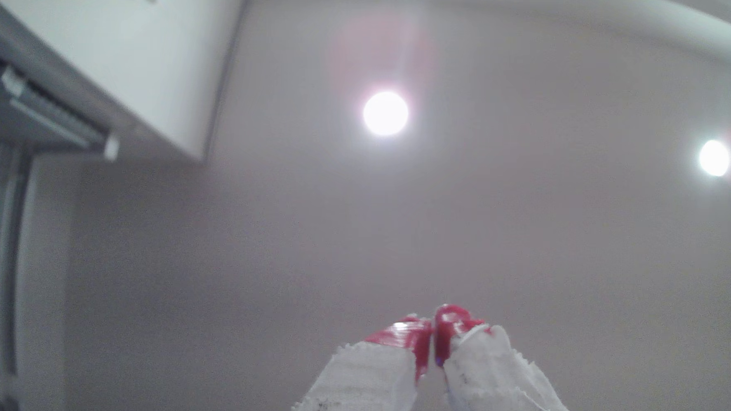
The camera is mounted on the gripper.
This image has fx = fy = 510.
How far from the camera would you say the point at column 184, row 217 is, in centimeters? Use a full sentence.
The camera is separated from the point at column 184, row 217 by 85.7 centimeters.
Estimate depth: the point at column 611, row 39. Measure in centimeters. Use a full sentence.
Relative to the camera, the point at column 611, row 39 sits at a depth of 82.8 centimeters.
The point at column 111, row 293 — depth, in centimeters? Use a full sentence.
The point at column 111, row 293 is at a depth of 85.3 centimeters.
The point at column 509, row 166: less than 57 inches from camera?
Yes
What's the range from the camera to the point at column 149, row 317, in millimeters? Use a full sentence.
The distance between the lens and the point at column 149, row 317 is 837 millimeters.
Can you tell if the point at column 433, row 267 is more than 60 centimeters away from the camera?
Yes
